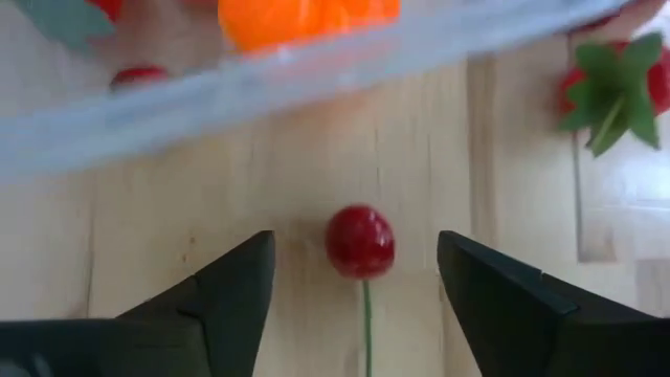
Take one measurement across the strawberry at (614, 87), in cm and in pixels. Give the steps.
Real size ≈ 3.2 cm
Endpoints: (612, 42), (617, 140)
Size in pixels = √((617 − 612)² + (140 − 42)²) = 98 px
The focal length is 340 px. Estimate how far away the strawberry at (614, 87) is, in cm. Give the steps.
Distance from the camera = focal length × real size ÷ size in pixels = 340 × 3.2 ÷ 98 = 11.1 cm
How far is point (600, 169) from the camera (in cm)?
13.4
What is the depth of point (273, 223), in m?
0.118
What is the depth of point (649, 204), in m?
0.136
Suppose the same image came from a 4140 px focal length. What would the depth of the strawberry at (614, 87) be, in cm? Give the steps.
Distance from the camera = focal length × real size ÷ size in pixels = 4140 × 3.2 ÷ 98 = 135.2 cm
